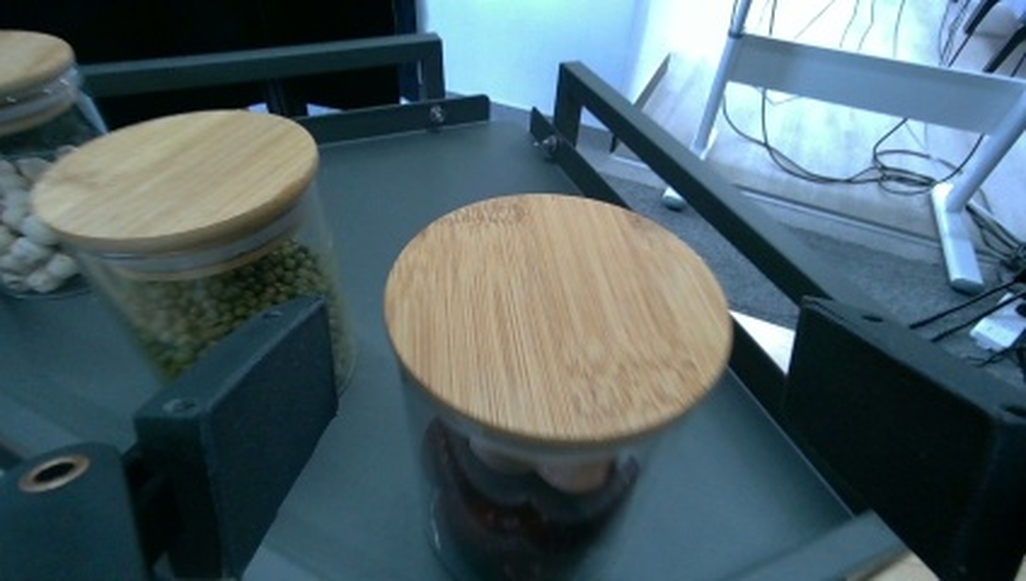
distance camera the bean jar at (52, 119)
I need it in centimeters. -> The camera is 18.7cm from the bean jar at (52, 119).
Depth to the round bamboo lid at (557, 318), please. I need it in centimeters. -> Roughly 9.8cm from the viewpoint.
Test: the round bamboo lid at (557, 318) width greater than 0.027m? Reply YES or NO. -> YES
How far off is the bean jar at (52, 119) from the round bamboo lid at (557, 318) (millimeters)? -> The distance is about 206mm.
